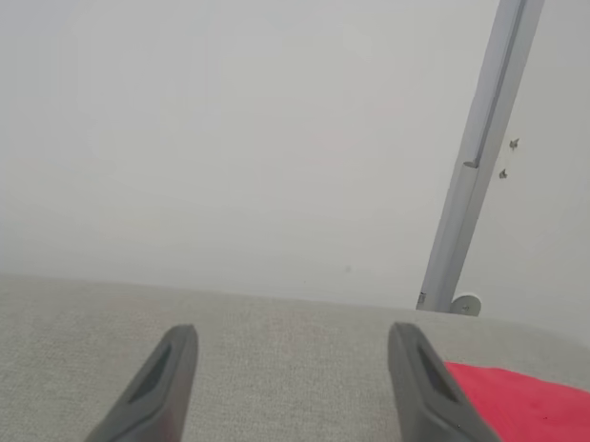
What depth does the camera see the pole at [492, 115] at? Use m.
0.591 m
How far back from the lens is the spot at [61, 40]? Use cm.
50.5 cm
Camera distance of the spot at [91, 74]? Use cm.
52.1 cm
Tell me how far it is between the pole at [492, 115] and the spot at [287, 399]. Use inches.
17.5 in
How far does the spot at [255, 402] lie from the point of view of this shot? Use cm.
31.3 cm
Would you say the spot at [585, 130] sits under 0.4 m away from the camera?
nope
